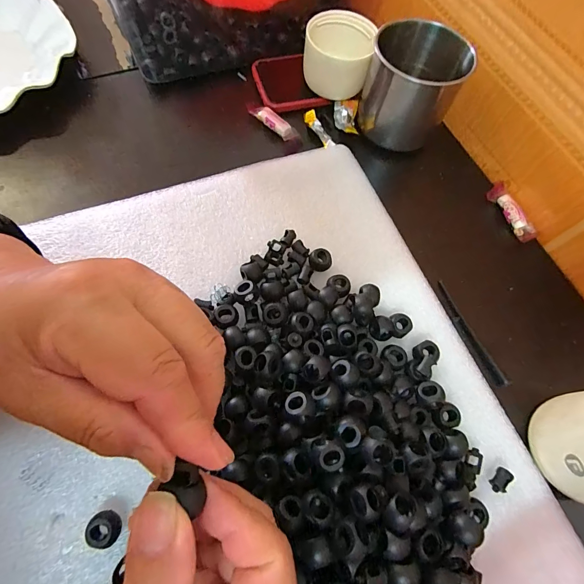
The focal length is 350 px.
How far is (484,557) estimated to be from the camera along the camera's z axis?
0.215 metres

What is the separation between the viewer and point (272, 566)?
125 mm

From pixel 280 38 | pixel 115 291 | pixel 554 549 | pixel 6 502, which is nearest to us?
pixel 115 291

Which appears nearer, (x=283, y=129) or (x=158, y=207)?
(x=158, y=207)

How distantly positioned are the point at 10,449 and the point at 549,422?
33.8cm

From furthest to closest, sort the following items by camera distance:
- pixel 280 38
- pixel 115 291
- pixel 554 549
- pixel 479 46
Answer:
pixel 280 38 → pixel 479 46 → pixel 554 549 → pixel 115 291

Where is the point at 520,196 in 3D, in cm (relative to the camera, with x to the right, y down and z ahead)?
(21.0, -8.8, 32.9)

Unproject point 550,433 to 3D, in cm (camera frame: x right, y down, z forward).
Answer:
(16.3, 8.9, 22.9)

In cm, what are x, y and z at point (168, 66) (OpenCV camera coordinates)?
(-12.1, -22.2, 33.8)

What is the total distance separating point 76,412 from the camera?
11.9 cm

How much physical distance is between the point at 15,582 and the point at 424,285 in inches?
12.32

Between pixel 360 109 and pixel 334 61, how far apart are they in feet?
0.166

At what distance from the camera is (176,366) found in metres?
0.119

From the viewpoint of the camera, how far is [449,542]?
0.637ft

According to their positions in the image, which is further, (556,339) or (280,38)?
(280,38)

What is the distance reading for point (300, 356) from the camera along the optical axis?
22.8 cm

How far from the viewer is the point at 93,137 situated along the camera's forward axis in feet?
1.034

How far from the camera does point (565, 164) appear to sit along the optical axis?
28.4cm

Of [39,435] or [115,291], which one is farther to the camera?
[39,435]

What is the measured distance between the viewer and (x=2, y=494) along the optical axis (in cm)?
20.1

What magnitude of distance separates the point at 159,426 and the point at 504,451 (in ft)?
0.754

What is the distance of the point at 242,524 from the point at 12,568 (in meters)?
0.160

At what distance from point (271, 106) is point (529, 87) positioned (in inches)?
8.65
